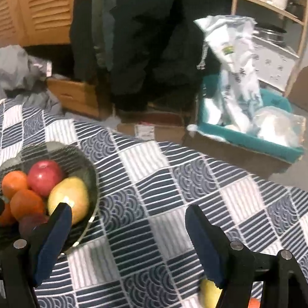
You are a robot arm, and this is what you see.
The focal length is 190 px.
Question: the depth at the yellow-green fruit near (209, 294), in cm? Number only.
Answer: 19.4

Question: From the camera, how far is the point at (86, 292), in cm? Number only.
Answer: 20.3

Question: How far from the camera would you say the bowl near (91, 175) is, in cm? Number only.
Answer: 31.2

Question: From the camera's point of view, is the point at (15, 107) or the point at (100, 277) farther away?
Answer: point at (15, 107)

Question: How far is it from the bowl near (91, 175) over to the yellow-green fruit near (209, 294), in cm? Number only.
Answer: 26.8

